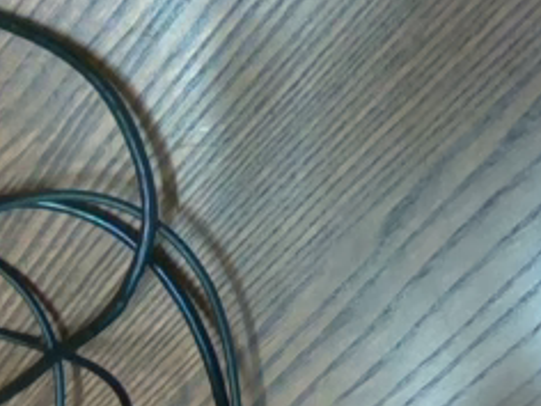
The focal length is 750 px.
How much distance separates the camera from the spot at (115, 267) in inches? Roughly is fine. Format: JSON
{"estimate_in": 10}
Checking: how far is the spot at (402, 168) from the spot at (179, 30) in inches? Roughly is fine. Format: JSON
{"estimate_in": 3}
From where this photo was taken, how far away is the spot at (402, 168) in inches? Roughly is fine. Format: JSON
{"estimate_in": 9}
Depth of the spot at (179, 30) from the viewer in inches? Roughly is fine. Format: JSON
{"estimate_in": 9}
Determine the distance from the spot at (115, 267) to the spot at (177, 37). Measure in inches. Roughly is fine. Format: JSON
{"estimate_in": 3}
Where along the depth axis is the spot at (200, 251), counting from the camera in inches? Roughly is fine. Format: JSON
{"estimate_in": 10}
